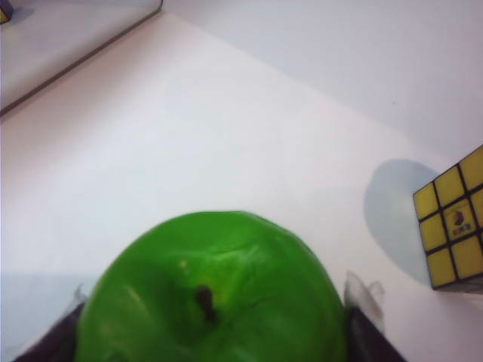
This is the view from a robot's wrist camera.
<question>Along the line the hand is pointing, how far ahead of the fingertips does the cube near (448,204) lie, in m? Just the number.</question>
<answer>0.081</answer>
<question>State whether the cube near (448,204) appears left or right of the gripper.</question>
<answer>right</answer>
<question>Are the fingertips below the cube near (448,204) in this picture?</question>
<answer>yes</answer>
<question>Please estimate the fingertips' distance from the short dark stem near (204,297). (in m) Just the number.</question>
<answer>0.010</answer>
